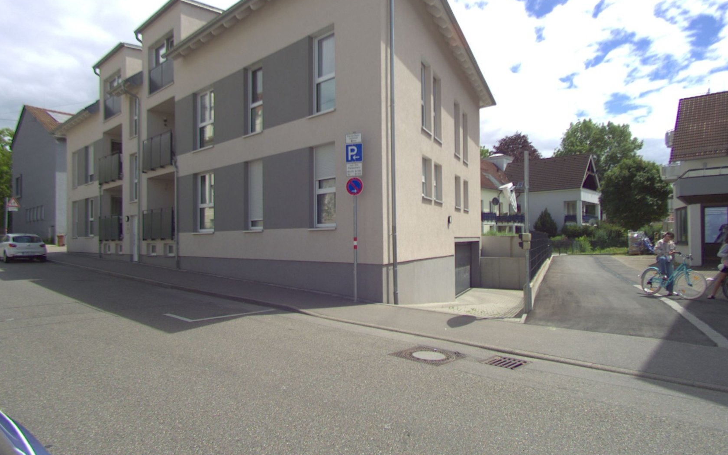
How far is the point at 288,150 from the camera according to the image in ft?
39.4

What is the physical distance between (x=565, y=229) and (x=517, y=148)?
3373cm

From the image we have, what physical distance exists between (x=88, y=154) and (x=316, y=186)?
19.8 m

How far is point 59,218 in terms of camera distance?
36.7 m

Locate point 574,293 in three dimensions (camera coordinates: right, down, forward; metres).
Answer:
(4.80, 1.46, 9.79)

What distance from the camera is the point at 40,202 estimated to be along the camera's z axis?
1577 inches

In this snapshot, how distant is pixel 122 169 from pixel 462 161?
15829mm

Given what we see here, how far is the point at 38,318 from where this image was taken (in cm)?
801

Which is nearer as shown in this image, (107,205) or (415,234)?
(415,234)

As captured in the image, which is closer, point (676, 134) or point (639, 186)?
point (676, 134)

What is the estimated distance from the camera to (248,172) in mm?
13617

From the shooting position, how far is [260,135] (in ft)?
42.4

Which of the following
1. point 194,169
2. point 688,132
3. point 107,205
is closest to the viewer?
point 194,169

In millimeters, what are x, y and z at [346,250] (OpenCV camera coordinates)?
(-408, 543, 10377)

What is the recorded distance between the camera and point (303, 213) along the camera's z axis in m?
11.5

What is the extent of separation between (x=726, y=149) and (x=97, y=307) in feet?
127

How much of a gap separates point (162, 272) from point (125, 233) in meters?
5.64

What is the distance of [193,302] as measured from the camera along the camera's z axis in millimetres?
10513

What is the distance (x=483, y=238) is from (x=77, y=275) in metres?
17.8

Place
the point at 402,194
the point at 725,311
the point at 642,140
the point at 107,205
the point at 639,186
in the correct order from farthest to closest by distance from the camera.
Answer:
the point at 642,140
the point at 639,186
the point at 107,205
the point at 402,194
the point at 725,311

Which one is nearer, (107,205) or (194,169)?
(194,169)

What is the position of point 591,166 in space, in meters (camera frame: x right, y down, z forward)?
(28.07, -7.34, 52.96)

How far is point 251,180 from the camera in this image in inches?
533
